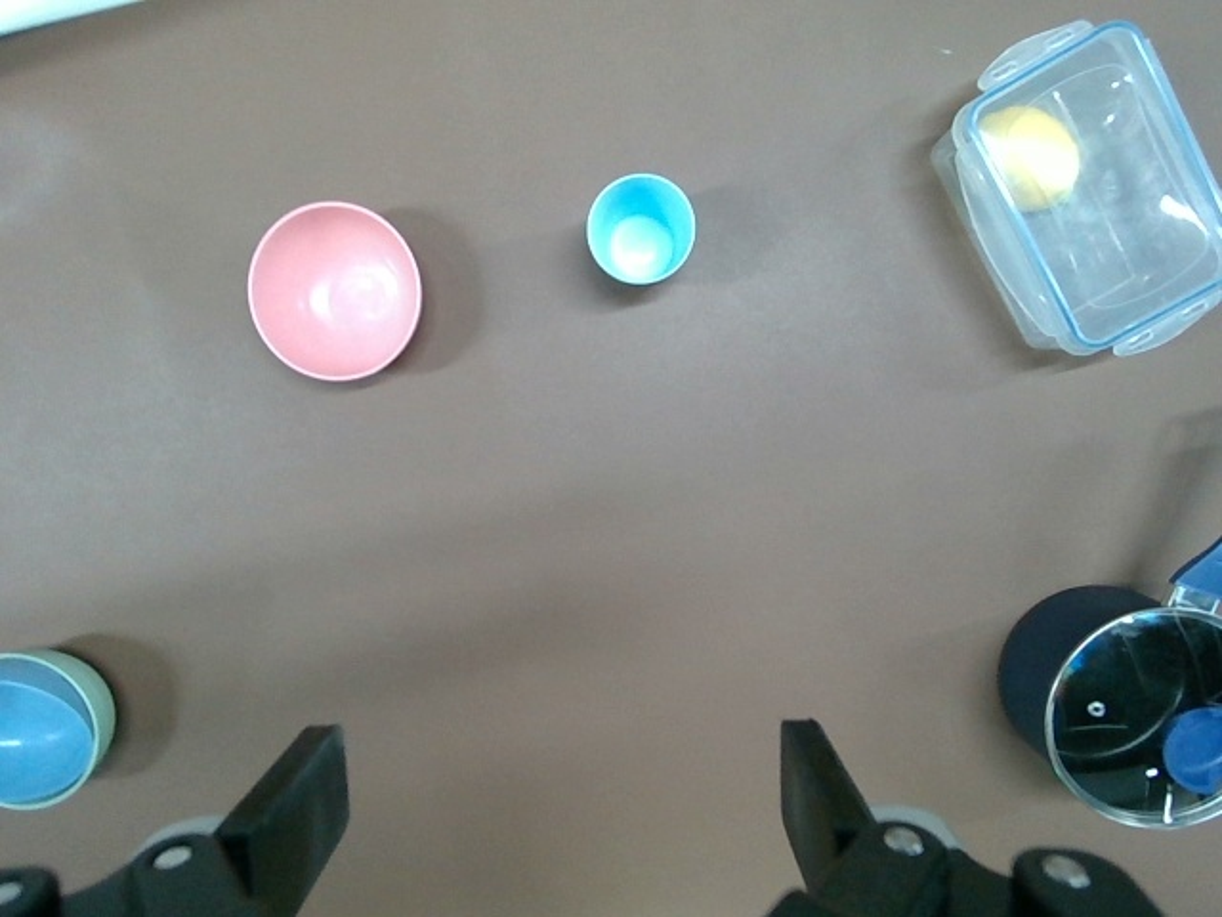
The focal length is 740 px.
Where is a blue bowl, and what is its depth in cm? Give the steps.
Pixel: (642, 218)
Edges: (640, 174), (640, 283)
Apparent span = 283 - 174 = 109 px
True span ≈ 8.4 cm
Distance = focal length * true span / apparent span = 740 * 8.4 / 109 = 57.0 cm
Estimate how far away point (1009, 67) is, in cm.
55.5
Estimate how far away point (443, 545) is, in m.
0.636
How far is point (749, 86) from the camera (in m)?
0.588
